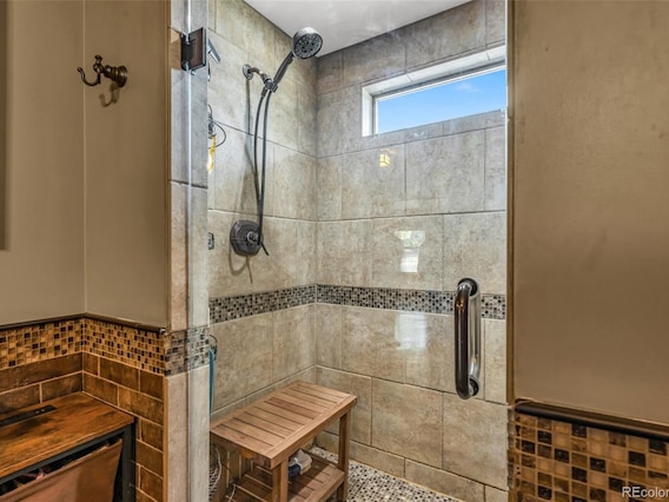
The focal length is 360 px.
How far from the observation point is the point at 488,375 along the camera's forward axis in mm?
1710

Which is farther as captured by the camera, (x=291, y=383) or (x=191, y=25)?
(x=291, y=383)

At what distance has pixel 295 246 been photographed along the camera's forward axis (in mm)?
2125

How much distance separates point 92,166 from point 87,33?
0.47 meters

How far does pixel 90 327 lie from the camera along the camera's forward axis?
1.22 meters

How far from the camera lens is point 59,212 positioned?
3.86 ft

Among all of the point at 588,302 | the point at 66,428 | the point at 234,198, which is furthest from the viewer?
the point at 234,198

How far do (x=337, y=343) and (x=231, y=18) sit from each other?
72.6 inches

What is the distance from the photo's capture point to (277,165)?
202 cm

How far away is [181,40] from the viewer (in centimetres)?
105

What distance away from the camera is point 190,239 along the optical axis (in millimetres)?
1072

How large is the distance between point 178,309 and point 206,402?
348 mm

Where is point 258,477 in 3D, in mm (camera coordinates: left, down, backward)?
(336, 999, -1564)

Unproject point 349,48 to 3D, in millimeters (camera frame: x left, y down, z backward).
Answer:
(-85, -1199, -2126)

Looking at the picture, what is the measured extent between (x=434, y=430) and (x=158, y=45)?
2074 millimetres

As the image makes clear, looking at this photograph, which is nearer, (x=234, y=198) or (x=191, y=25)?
(x=191, y=25)

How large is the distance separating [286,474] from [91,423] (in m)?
0.81

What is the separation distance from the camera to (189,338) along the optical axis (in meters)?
1.08

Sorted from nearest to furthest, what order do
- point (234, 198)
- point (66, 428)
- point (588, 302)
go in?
point (588, 302)
point (66, 428)
point (234, 198)

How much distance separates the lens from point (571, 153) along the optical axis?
1.96 ft

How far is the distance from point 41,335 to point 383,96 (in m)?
2.00

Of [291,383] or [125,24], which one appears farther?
[291,383]

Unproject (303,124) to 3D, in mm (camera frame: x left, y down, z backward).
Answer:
(192, -769, -2164)
